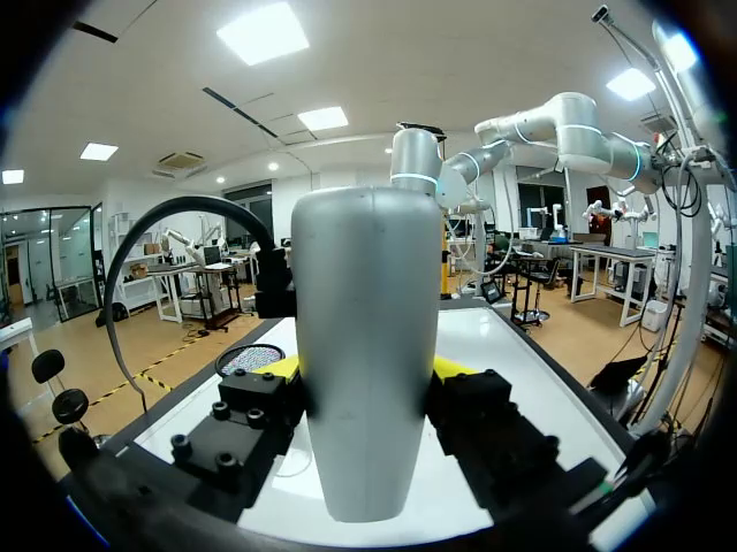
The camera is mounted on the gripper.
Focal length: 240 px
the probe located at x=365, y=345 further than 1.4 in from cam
Yes
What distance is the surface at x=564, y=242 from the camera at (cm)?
310.8 cm
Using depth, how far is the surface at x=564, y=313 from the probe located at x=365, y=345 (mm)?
3162 mm
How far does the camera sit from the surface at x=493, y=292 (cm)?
203.2 cm
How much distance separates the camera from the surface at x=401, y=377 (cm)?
7.6 cm
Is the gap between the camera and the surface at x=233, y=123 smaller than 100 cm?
No
